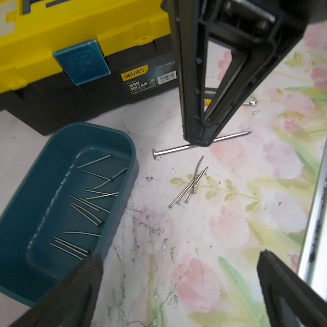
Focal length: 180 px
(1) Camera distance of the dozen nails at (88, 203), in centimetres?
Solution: Approx. 34.8 centimetres
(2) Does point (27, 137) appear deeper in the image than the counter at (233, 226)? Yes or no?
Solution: Yes
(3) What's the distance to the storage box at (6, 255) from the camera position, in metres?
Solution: Approx. 0.299 metres
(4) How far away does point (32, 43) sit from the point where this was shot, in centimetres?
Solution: Approx. 27.2 centimetres
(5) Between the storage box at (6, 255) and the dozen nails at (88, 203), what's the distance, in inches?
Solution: Approx. 4.9 inches
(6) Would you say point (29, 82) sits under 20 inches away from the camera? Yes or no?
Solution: Yes
